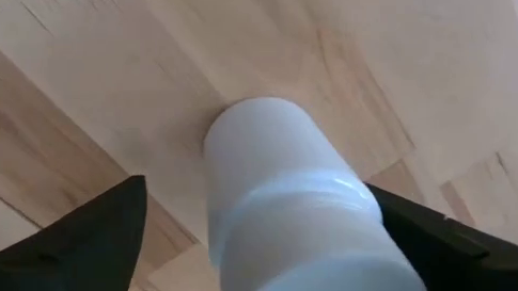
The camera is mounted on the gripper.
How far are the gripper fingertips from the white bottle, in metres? 0.055
